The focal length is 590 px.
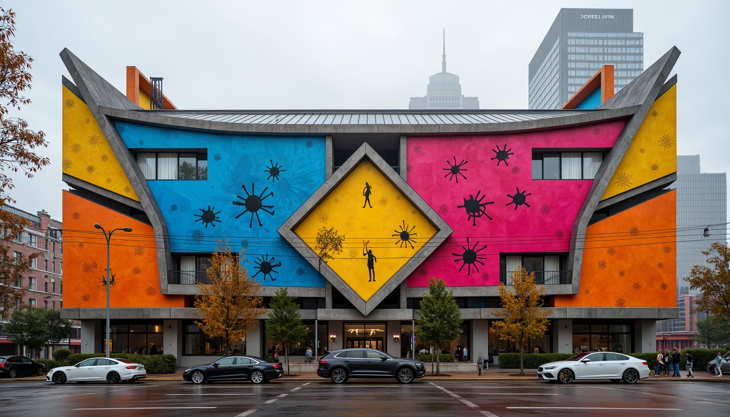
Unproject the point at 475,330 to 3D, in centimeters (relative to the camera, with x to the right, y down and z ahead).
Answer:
(811, 894, 4353)

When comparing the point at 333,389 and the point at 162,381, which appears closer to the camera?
the point at 333,389

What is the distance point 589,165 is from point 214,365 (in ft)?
97.5

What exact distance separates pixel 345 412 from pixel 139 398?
9079mm

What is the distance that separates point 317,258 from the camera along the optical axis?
4159cm

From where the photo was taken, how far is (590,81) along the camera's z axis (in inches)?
2020

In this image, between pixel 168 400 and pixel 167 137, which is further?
pixel 167 137

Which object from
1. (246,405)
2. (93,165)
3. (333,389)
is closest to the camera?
(246,405)

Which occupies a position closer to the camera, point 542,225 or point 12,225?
point 12,225

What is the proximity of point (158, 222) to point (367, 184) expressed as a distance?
48.2 ft

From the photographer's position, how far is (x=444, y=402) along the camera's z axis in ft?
62.0

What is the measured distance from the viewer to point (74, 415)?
16.2m

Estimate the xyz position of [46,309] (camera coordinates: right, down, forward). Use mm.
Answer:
(-37303, 11819, 69625)

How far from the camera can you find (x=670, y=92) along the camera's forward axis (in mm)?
41719

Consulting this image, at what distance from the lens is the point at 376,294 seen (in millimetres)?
40906

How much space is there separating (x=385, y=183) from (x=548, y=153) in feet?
40.6

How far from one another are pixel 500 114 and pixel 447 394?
33098 mm

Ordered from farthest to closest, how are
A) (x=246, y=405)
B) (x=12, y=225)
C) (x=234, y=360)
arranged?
(x=234, y=360)
(x=246, y=405)
(x=12, y=225)

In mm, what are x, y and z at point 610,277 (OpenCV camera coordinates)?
(17080, 4775, 41250)

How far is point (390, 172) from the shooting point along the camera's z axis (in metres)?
41.4

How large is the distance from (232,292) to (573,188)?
81.1 ft

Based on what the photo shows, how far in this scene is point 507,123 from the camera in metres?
42.3

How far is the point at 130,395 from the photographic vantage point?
22.2 m
